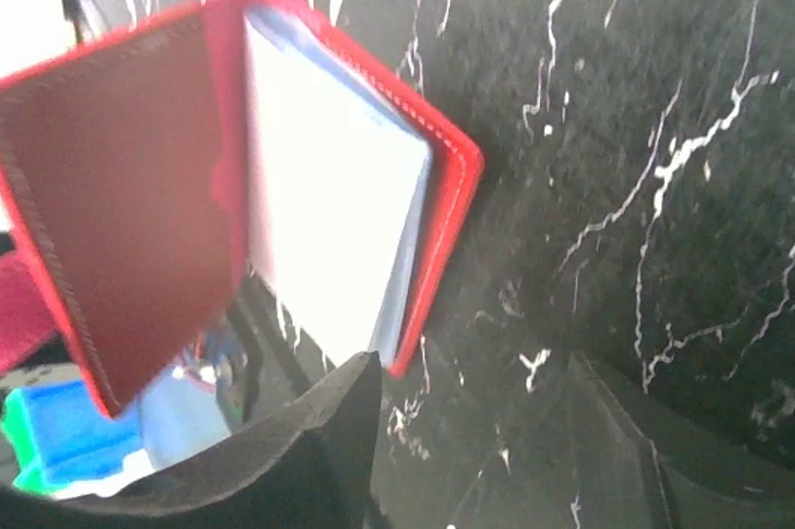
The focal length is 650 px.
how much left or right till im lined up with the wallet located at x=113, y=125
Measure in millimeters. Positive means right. -80
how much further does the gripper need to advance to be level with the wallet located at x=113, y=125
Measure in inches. 1.5
